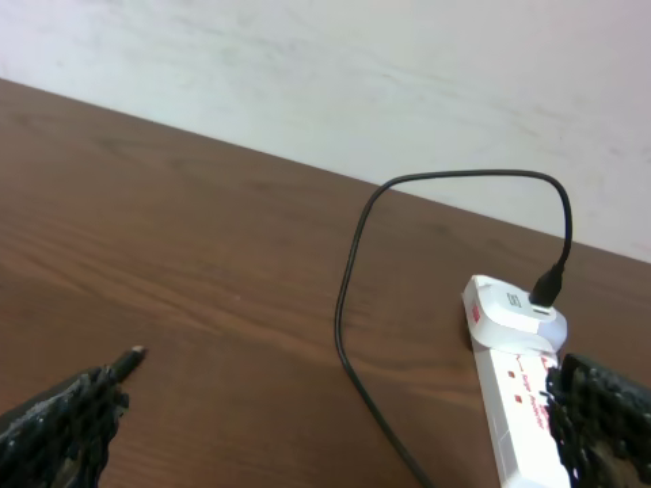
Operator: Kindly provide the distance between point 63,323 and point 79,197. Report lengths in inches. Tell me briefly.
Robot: 6.8 inches
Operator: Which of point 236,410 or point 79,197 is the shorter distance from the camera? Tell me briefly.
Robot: Pretty sure it's point 236,410.
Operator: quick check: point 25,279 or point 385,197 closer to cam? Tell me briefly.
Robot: That's point 25,279.
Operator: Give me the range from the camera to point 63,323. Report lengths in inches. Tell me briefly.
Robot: Roughly 11.6 inches from the viewpoint.
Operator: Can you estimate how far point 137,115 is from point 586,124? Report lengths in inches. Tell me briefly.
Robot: It comes to 23.3 inches.
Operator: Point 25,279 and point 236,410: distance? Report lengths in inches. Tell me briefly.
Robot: Roughly 7.4 inches in a straight line.
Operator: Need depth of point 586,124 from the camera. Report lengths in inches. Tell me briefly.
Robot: Approximately 21.2 inches.
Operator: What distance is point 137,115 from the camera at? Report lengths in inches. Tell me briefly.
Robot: It's about 24.3 inches away.
